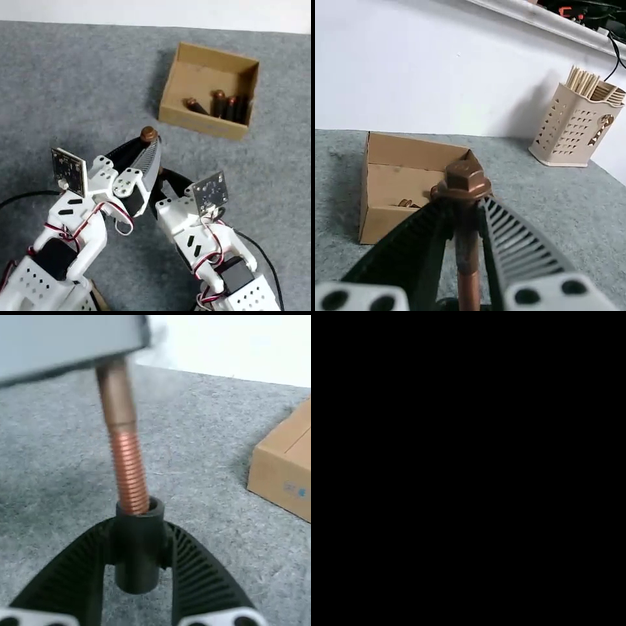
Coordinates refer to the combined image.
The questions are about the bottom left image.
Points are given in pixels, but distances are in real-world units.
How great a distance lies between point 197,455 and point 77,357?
27.1cm

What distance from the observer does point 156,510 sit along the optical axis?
0.106 meters

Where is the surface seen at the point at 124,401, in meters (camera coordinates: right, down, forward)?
(-0.009, -0.021, 0.087)

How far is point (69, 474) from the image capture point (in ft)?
1.049

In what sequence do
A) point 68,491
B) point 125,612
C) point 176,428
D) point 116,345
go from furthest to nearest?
point 176,428 > point 68,491 > point 125,612 > point 116,345

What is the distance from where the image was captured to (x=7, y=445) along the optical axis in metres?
0.374

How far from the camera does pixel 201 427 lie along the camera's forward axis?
36.6cm

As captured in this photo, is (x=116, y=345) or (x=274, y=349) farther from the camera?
(x=274, y=349)

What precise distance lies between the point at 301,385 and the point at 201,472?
23.8 cm

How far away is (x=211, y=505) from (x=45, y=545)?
15.0 cm

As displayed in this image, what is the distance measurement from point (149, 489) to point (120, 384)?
21.3 cm

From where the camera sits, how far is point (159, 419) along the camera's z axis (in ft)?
1.280

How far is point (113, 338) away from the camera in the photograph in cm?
6.6

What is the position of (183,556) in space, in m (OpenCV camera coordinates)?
(0.010, 0.030, 0.102)

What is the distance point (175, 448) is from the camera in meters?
0.337

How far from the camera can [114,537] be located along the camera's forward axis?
0.111 meters

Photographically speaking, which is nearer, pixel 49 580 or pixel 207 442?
pixel 49 580
